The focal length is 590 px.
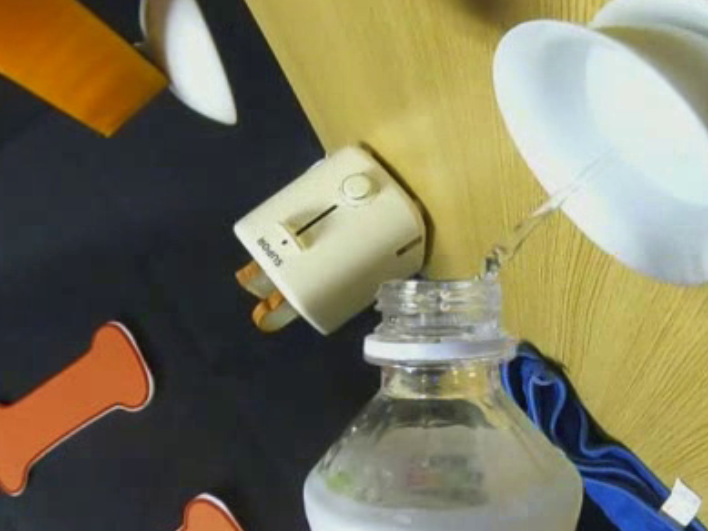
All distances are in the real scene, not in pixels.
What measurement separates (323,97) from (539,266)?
1.031 ft

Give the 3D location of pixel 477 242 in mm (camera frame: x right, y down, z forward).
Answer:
(97, -22, 458)

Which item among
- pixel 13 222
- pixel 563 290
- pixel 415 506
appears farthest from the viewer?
pixel 13 222

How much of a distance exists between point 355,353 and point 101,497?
0.370m

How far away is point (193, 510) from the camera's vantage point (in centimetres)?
58.0

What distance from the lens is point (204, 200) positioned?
67.3 cm

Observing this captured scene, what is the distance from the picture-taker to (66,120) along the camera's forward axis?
2.190 feet

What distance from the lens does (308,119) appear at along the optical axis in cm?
68.2

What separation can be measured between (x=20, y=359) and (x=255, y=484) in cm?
36.6

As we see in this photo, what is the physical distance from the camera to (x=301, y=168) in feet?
2.231

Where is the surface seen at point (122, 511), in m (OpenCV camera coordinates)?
(-0.285, 0.308, 0.591)

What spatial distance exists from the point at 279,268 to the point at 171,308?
213 millimetres

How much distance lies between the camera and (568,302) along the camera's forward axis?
14.40 inches

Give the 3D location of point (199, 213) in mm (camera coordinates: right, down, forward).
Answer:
(-182, -75, 672)

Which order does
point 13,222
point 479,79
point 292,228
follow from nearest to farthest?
point 479,79
point 292,228
point 13,222

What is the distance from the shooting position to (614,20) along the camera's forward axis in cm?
14.5

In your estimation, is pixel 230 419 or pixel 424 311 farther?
pixel 230 419

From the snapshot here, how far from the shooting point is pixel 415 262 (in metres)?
0.612

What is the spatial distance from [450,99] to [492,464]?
284mm

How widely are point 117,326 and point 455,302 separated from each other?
0.652 meters

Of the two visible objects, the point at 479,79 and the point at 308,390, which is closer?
the point at 479,79

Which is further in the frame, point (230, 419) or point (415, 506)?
point (230, 419)

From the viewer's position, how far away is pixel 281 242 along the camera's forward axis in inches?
20.53
